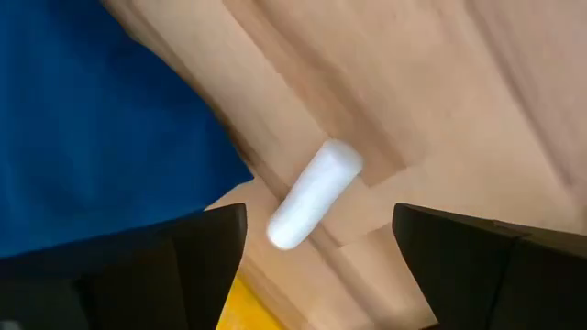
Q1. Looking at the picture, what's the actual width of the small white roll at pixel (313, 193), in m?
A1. 0.025 m

